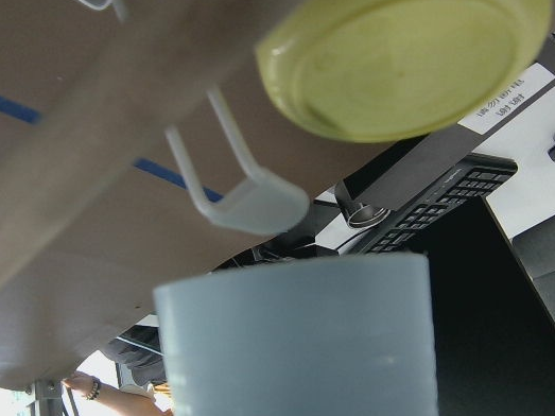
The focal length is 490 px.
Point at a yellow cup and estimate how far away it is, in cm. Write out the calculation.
Pixel: (367, 63)
Edges: (258, 64), (529, 64)
Apparent span = 529 - 258 = 271 px
Real span ≈ 5.6 cm
Depth = focal length × real span / apparent span = 490 × 5.6 / 271 = 10.1 cm
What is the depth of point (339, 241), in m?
0.76
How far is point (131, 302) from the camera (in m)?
0.50
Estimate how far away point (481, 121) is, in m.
0.47
